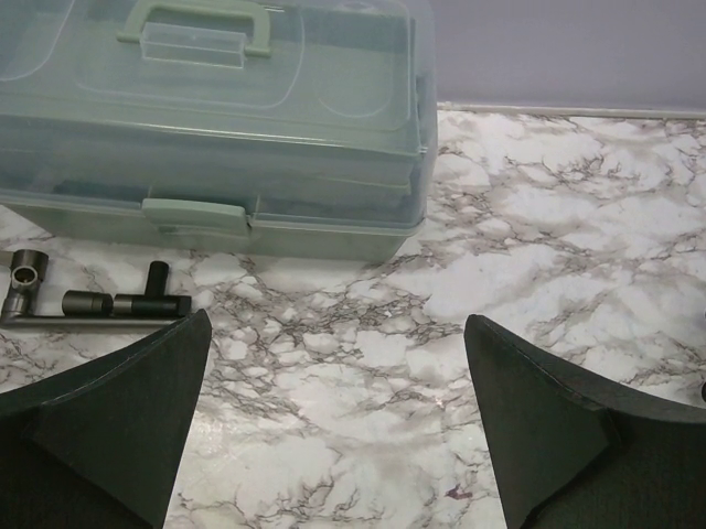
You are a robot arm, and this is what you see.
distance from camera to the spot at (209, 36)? I'd say 35.0 cm.
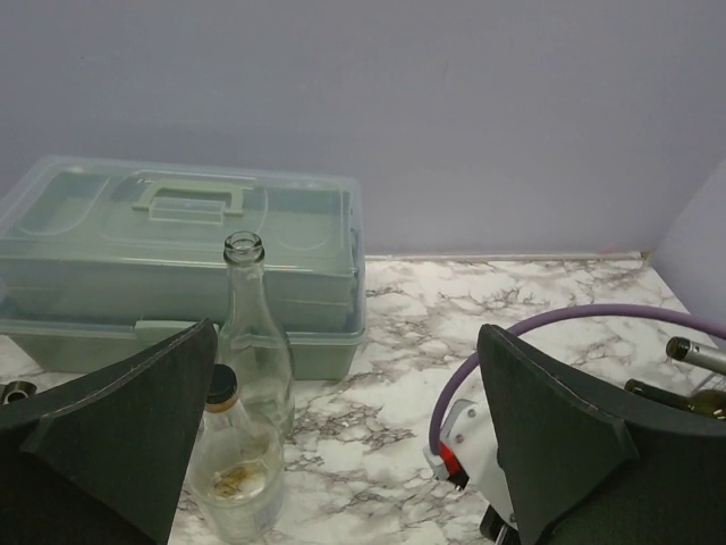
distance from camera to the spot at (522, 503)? I'd say 10.9 cm.
